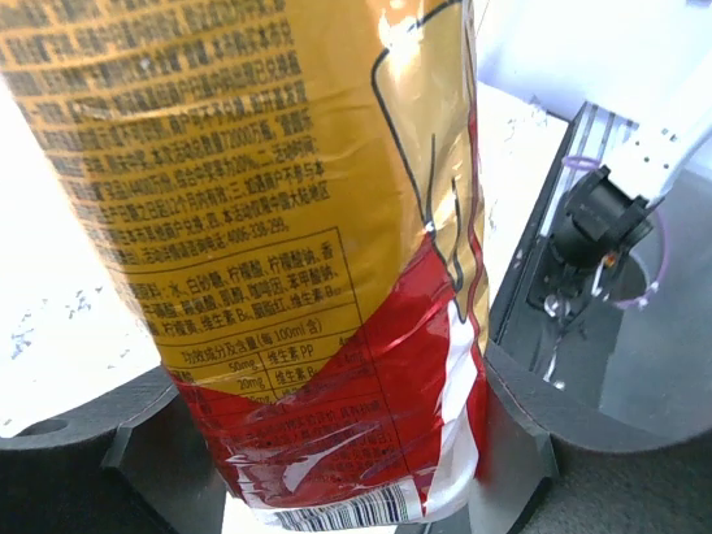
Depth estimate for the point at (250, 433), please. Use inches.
Close to 3.2 inches.
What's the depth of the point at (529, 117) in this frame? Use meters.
I'd say 0.775 meters.
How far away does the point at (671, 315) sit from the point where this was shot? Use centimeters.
Looks like 61.1 centimeters.
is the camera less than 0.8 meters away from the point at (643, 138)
Yes
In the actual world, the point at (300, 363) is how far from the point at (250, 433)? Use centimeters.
Roughly 1.7 centimeters in a straight line.
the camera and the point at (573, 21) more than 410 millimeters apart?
Yes
